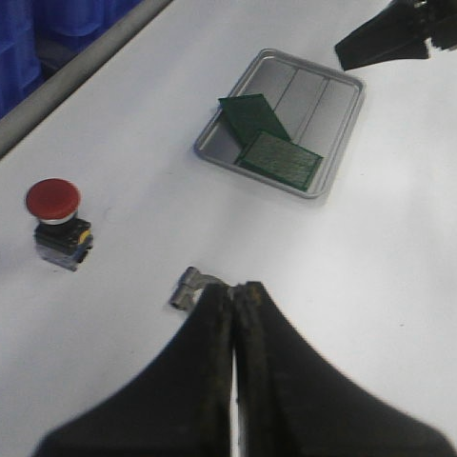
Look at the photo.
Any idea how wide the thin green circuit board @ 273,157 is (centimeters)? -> It measures about 7.8 cm.
